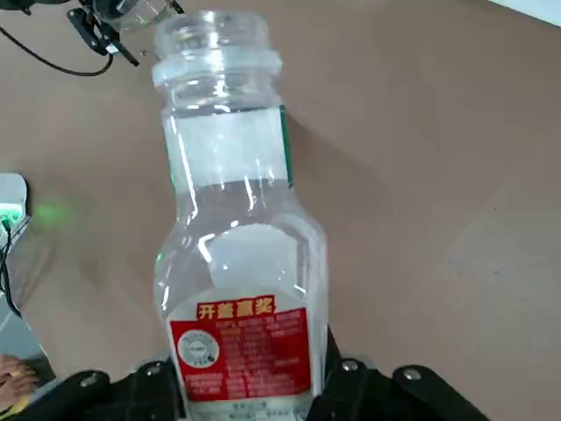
### I'm curious how wide the red-and-white label seen at (244, 350) is.
a. 0.018 meters
b. 0.040 meters
b

### camera to the red-and-white label seen at (244, 350) distance pls
a. 0.175 meters
b. 0.305 meters
c. 0.100 meters
c

